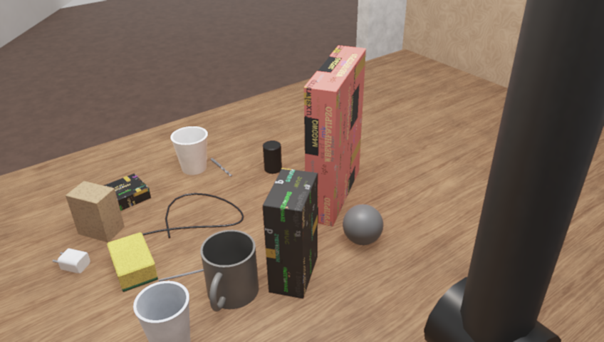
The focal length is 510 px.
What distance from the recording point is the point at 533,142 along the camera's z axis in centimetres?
42.9

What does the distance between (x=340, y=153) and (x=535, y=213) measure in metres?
0.463

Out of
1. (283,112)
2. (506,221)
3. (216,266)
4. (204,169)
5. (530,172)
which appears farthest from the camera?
(283,112)

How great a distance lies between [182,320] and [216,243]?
161 millimetres

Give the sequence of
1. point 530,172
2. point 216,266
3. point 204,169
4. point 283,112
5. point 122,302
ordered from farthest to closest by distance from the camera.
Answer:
point 283,112, point 204,169, point 122,302, point 216,266, point 530,172

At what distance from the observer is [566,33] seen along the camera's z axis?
1.229 feet

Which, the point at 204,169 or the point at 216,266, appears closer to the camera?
the point at 216,266

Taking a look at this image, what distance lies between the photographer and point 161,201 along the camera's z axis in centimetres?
101.9

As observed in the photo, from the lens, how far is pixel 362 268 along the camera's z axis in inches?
33.77

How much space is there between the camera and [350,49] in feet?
3.105

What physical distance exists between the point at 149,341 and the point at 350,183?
498mm

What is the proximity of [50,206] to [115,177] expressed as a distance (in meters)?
0.140

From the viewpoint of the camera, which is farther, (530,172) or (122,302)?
(122,302)

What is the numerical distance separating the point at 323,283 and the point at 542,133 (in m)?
0.488

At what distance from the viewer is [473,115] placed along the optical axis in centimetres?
130.4

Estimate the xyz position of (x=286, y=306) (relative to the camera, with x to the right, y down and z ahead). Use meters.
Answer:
(-0.024, 0.209, 0.791)

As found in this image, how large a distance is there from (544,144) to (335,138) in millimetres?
445

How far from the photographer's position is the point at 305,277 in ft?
2.620

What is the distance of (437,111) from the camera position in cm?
132.6

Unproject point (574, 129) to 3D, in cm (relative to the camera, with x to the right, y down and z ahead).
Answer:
(21.8, -3.3, 41.1)

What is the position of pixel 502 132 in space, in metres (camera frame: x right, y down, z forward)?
(0.179, -0.035, 0.458)

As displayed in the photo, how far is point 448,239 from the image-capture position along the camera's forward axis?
914 mm
